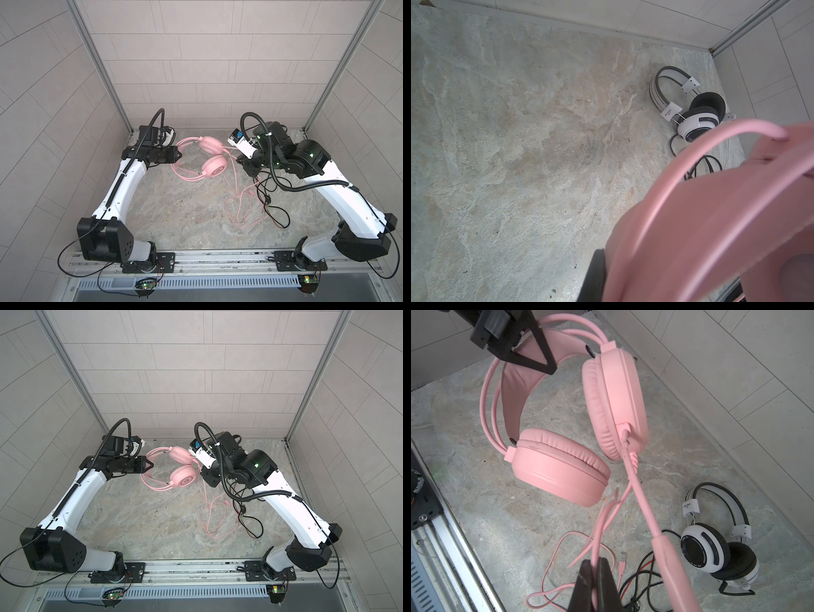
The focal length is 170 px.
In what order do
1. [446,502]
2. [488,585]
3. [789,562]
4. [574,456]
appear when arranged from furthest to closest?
[789,562] → [446,502] → [488,585] → [574,456]

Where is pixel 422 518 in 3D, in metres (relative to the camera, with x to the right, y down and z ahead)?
(-0.437, 0.122, 0.338)

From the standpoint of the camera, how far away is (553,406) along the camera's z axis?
51.6 cm

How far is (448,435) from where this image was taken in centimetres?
42.1

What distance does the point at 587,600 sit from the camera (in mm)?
60

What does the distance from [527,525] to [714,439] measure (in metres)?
0.632

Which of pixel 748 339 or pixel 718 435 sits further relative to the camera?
pixel 718 435

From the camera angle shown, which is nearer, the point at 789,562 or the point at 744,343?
the point at 744,343

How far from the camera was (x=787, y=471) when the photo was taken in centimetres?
51.3

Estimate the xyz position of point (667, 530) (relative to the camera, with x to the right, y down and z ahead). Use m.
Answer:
(0.143, 0.176, 0.457)

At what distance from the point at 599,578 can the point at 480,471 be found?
47.9 cm

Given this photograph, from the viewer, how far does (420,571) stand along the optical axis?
31.0 cm

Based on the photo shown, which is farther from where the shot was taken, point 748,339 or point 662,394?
point 662,394

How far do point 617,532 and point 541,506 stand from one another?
0.206m

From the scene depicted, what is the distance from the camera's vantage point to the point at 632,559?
42.0 centimetres

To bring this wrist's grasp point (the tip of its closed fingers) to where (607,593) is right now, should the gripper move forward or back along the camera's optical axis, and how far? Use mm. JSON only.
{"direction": "back", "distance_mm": 27}

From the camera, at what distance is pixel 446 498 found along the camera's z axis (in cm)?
37.1

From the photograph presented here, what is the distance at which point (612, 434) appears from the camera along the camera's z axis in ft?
0.587

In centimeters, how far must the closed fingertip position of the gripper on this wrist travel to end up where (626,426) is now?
12.0

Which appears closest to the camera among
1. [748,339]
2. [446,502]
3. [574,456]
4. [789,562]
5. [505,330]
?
[574,456]

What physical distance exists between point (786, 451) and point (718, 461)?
143 millimetres

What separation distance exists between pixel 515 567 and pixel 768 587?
2.122ft

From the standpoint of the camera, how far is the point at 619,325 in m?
0.674

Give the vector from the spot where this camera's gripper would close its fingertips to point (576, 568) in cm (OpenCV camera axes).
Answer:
(-7.5, 18.6, 29.5)

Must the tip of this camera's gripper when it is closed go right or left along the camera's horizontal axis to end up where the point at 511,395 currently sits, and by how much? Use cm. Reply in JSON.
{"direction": "left", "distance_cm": 13.4}

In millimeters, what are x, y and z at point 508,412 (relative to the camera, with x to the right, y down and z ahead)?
(-149, -63, 230)

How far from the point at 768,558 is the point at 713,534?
25.8 centimetres
